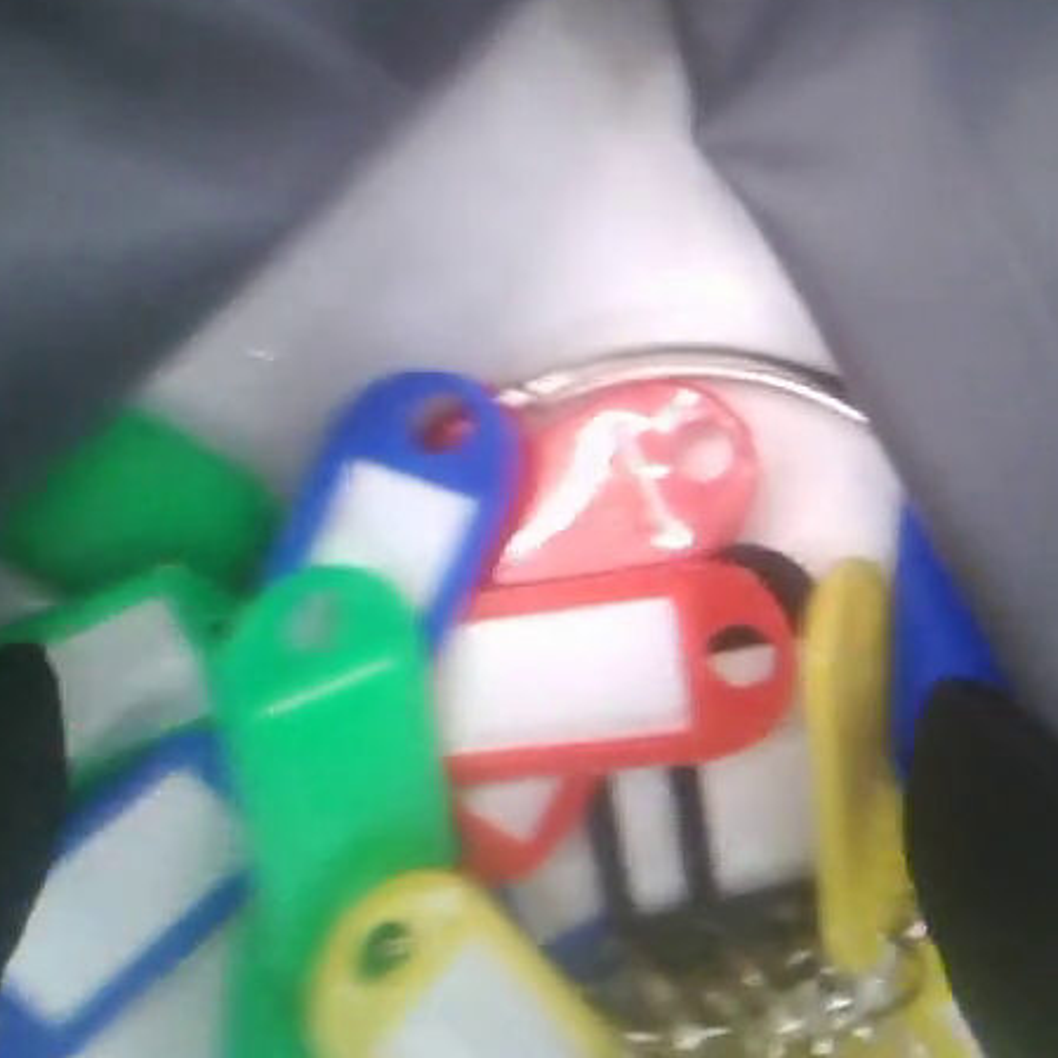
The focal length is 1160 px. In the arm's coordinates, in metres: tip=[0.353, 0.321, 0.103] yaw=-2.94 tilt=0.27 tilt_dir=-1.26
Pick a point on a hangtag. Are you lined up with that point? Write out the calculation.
Hangtag: at (408, 498)
Where the gripper would land: (492, 717)
Offset right in the image ~ -0.010 m
Offset up in the image ~ 0.026 m
Image right, in the arm's axes = (cos(yaw), sin(yaw)) = (cos(-2.94), sin(-2.94)) = (-0.980, -0.200)
Image up, in the arm's axes = (-sin(yaw), cos(yaw)) = (0.200, -0.980)
Move = offset right * image right + offset up * image up = -0.010 * (-0.980, -0.200) + 0.026 * (0.200, -0.980) = (0.015, -0.023) m
New position = tip + move = (0.353, 0.321) + (0.015, -0.023) = (0.368, 0.298) m
Length of the move = sqrt(0.015**2 + (-0.023)**2) = 0.027 m
Lined up (within 0.02 m)? 0.027 >= 0.02, so no
